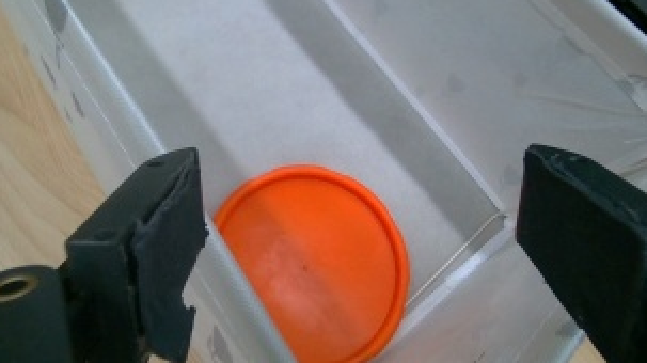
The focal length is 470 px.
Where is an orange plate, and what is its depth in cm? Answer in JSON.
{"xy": [310, 233], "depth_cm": 35.5}
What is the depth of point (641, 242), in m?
0.064
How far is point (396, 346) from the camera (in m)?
0.331
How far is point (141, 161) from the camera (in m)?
0.165
